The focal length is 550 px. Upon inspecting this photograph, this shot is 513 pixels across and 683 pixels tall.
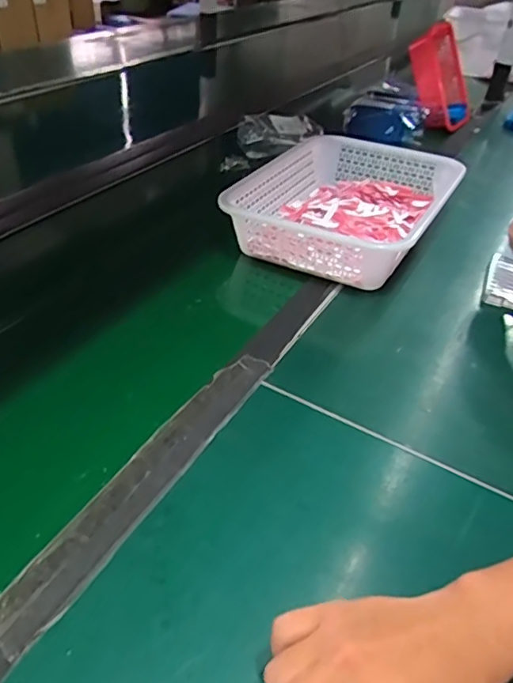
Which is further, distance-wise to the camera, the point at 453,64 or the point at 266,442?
the point at 453,64

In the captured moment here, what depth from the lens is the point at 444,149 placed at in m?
1.31

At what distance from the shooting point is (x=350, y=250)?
688mm

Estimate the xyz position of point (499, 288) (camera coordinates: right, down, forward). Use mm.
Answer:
(340, -75, 767)

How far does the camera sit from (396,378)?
592 mm

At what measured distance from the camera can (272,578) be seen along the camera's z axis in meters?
0.41

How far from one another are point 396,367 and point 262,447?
0.19 m

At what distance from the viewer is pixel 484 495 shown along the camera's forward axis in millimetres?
486

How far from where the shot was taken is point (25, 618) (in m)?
0.37

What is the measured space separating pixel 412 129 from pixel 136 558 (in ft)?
3.70

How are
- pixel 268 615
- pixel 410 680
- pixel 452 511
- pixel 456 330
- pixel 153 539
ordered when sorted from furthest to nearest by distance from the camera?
pixel 456 330
pixel 452 511
pixel 153 539
pixel 268 615
pixel 410 680

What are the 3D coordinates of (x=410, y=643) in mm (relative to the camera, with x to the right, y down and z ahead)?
(84, 165, 300)

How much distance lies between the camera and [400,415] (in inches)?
21.49

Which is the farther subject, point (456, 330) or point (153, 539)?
point (456, 330)

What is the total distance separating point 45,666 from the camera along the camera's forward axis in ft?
1.14

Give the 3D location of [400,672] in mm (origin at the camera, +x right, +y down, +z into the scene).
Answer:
(75, 171, 284)

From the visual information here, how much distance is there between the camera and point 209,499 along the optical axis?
0.46 m

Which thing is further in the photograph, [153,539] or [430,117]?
[430,117]

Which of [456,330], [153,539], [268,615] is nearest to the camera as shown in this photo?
[268,615]

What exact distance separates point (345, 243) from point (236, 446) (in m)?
0.30

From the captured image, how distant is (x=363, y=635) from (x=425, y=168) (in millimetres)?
792

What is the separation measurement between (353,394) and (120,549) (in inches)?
10.50

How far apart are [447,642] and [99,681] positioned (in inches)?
8.36
